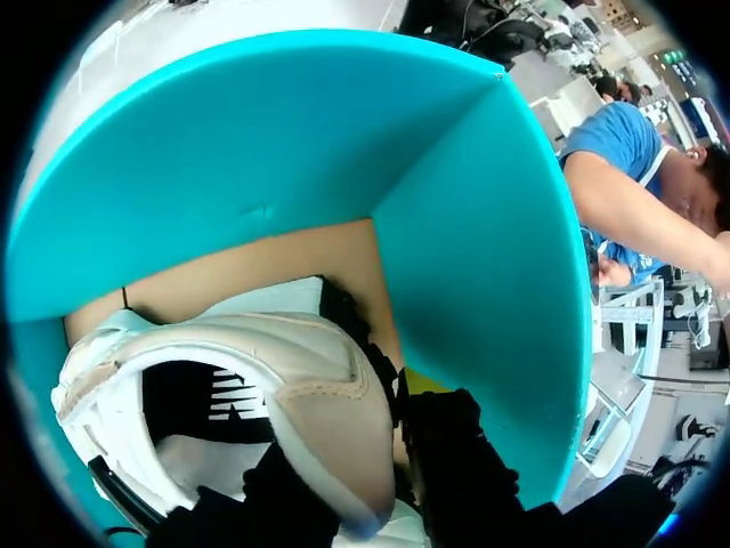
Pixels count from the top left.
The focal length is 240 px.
**So how far away from us is the spot at (357, 251) in this picture?**
163 mm.

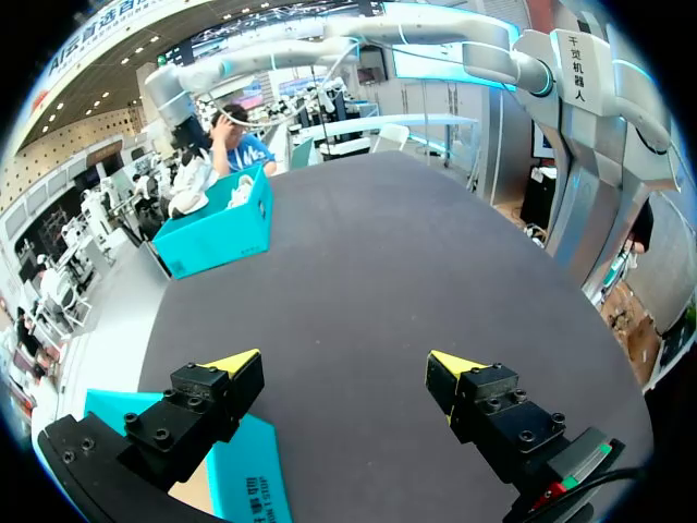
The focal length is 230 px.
**So how far away from us is the spot at (351, 436) in this picture?**
234 mm.

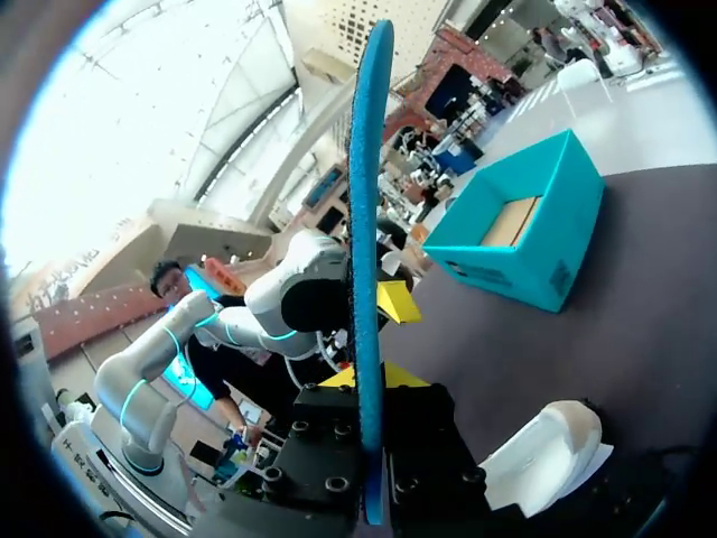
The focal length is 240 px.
**So how far away from us is the spot at (294, 92) in this picture?**
5576 mm.

